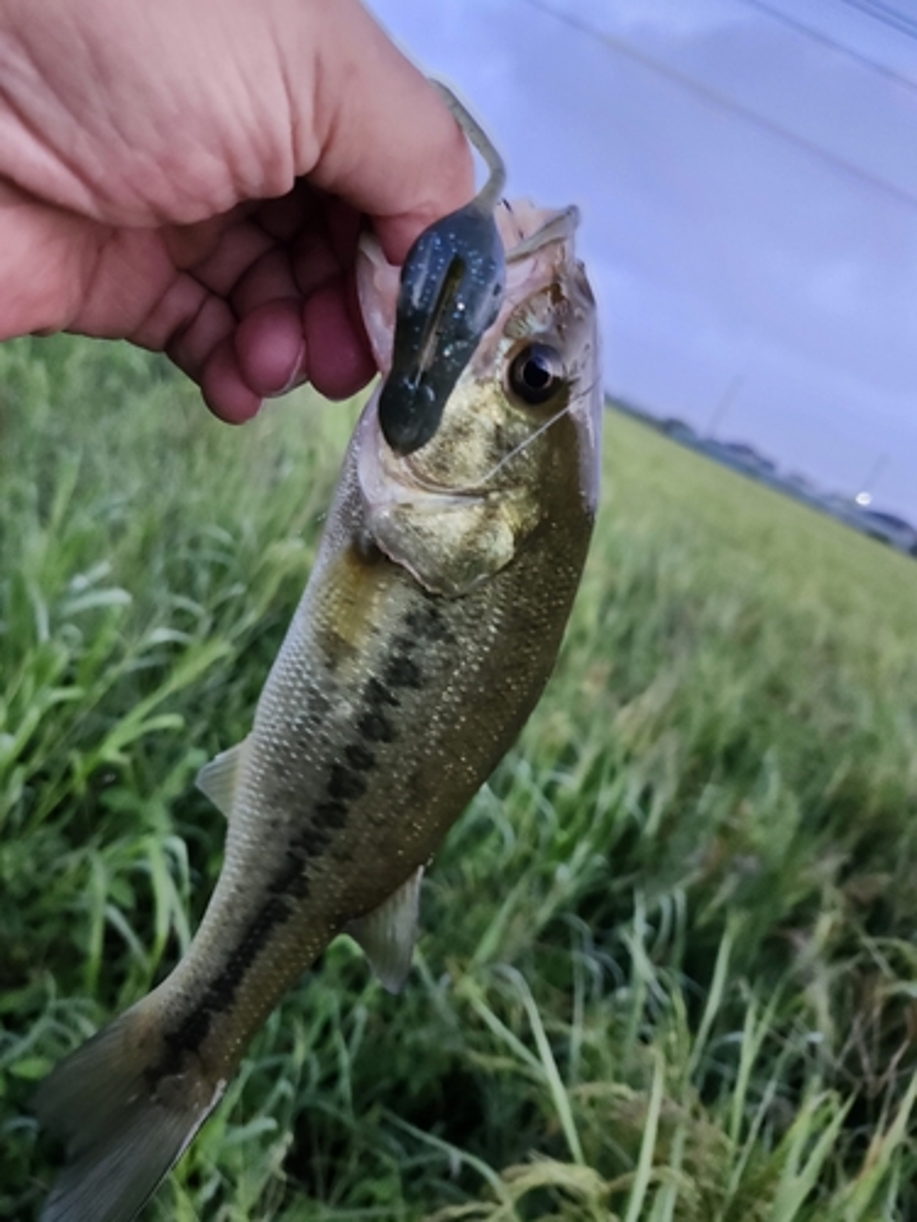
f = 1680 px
Planning a pinch grasp on the black soft plastic lure: how wide is it?
About 1.6 centimeters.
Estimate how far from the lens the black soft plastic lure is.
About 27.0 centimeters.
